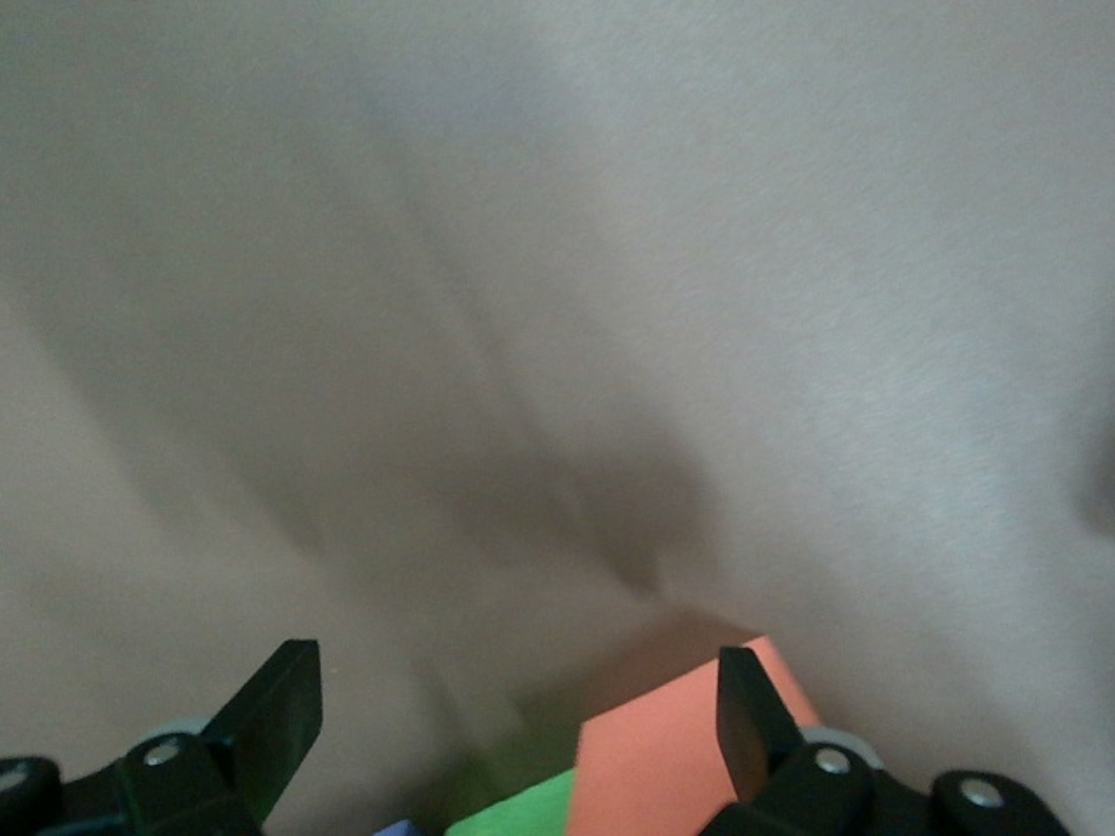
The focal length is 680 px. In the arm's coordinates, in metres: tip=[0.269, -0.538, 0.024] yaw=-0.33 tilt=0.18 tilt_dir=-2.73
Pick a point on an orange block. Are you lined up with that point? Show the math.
Orange block: at (652, 774)
Where the gripper would land: (541, 616)
Error right in the picture ≈ 0.032 m
Error up in the picture ≈ -0.032 m
Picture right, in the arm's axes = (cos(yaw), sin(yaw)) = (cos(-0.33), sin(-0.33)) = (0.946, -0.324)
Picture up, in the arm's axes = (-sin(yaw), cos(yaw)) = (0.324, 0.946)
Move = error right × picture right + error up × picture up = 0.032 × (0.946, -0.324) + (-0.032) × (0.324, 0.946) = (0.020, -0.041) m
Goal = tip + move = (0.269, -0.538) + (0.020, -0.041) = (0.289, -0.579) m
Length of the move = √(0.020² + (-0.041)²) = 0.046 m
Lined up (within 0.02 m)? 0.046 ≥ 0.02, so no
